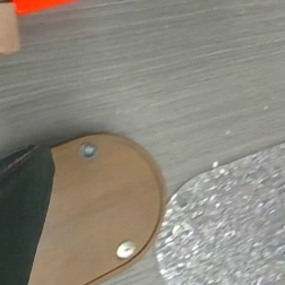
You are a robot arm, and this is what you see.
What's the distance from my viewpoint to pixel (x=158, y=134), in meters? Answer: Around 0.386 m.
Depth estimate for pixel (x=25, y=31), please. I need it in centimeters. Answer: Looks like 34.1 cm.
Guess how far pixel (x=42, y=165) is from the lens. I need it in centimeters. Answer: 14.9 cm or so.
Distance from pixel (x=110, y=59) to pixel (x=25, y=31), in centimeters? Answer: ~6.3 cm
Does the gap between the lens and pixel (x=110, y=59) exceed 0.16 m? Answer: yes
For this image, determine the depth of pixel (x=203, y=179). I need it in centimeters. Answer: Pixel (x=203, y=179) sits about 40.4 cm away.
